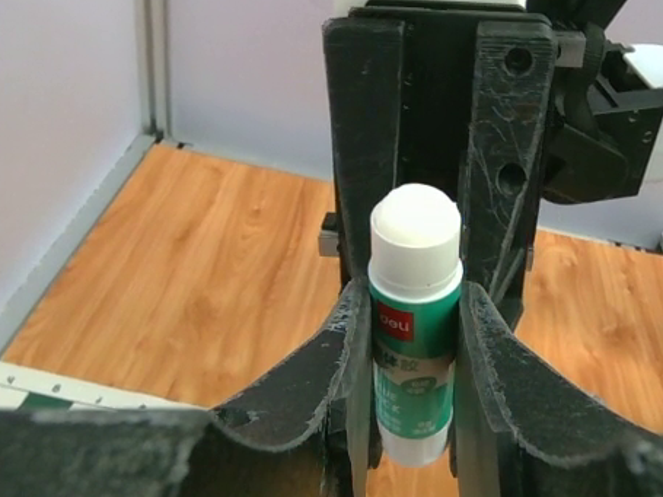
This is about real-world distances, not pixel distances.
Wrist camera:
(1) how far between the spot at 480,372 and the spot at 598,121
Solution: It's about 8.7 inches.
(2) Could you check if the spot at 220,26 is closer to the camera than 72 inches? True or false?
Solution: True
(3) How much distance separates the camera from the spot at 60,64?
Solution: Roughly 24.8 inches.
